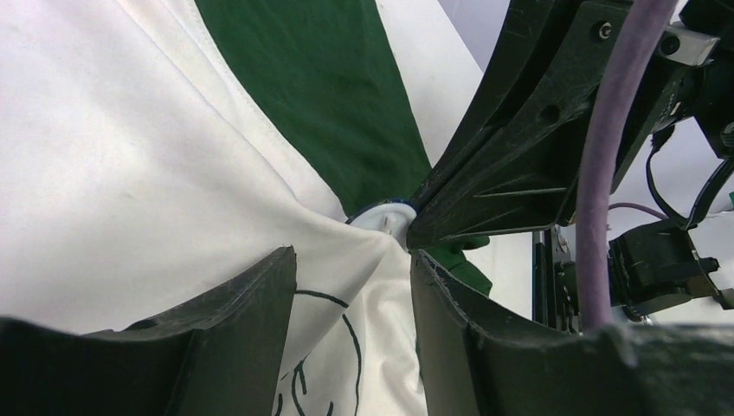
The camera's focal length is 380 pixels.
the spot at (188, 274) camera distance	14.3 cm.
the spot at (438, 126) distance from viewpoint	36.4 cm.
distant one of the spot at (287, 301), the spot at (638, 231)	The spot at (638, 231).
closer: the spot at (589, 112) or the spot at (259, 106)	The spot at (589, 112).
